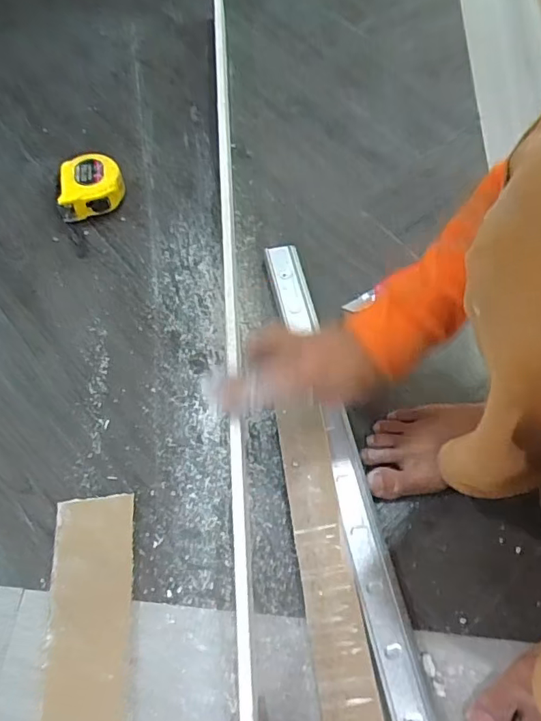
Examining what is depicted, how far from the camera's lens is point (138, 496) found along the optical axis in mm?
501

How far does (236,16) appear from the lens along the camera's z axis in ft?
3.046

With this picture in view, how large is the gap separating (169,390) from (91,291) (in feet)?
0.552

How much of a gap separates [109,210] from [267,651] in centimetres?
55.2

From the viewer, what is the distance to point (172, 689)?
0.422m

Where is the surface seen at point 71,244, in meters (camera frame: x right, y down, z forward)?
(-0.253, -0.147, 0.654)

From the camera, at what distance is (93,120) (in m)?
0.775

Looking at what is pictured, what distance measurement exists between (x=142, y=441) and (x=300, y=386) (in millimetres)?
193

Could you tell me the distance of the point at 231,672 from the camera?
431 mm

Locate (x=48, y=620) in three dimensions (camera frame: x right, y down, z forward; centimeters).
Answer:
(-19.5, 22.9, 43.7)

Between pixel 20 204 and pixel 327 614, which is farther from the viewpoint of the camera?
pixel 20 204

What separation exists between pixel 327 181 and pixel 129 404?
0.434 meters

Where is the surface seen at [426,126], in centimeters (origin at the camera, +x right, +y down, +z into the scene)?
(24.3, -36.4, 82.2)

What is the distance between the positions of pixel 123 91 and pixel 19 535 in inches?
27.14

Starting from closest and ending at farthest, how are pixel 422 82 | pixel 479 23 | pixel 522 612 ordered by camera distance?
pixel 522 612 → pixel 422 82 → pixel 479 23

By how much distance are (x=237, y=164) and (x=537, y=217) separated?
2.121 feet

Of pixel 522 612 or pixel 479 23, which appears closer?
pixel 522 612

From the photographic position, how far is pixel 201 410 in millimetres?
552

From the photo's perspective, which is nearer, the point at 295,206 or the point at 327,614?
the point at 327,614

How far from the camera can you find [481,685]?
17.36 inches

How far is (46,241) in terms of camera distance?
2.158 ft

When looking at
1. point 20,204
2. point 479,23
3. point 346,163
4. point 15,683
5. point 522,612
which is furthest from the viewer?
point 479,23

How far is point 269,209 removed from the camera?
70.4 centimetres
